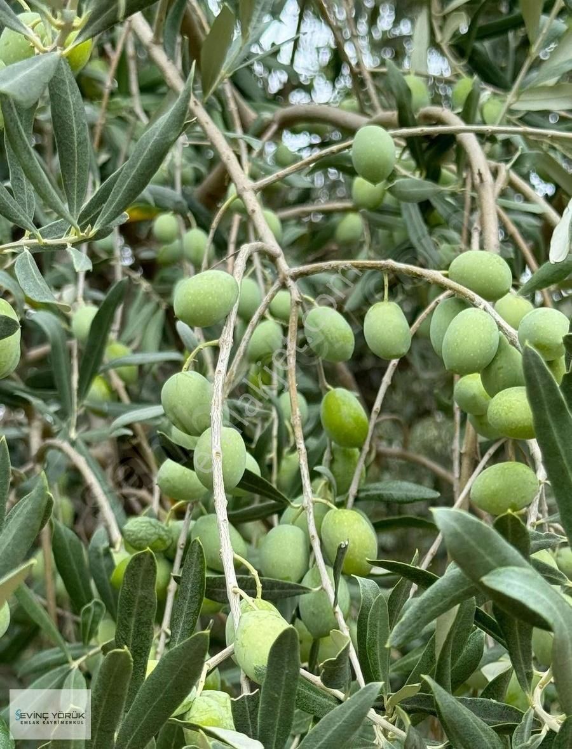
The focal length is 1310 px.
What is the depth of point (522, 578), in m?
0.35
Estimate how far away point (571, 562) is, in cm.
56.6
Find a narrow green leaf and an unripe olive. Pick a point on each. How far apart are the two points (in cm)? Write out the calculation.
Narrow green leaf: pixel (70, 134), depth ~ 49.3 cm
Unripe olive: pixel (256, 641), depth ~ 39.9 cm
Gap in the image plane ~ 18.7 cm
Depth gap = 49.3 - 39.9 = 9.4 cm
Total distance = sqrt(gap in the image plane**2 + depth gap**2) = sqrt(18.7**2 + 9.4**2) = 20.9 cm
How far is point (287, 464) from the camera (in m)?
0.65
